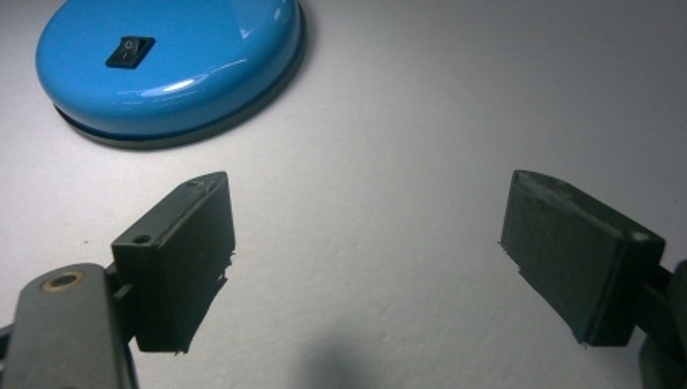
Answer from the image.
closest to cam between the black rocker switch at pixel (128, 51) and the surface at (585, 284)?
The surface at (585, 284)
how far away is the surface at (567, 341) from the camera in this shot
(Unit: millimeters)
About 113 mm
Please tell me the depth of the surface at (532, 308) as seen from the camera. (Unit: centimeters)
About 11.9 cm
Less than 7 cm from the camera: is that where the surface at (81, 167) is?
No
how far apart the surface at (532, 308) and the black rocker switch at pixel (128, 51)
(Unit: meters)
About 0.200 m
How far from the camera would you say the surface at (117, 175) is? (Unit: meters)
About 0.159 m
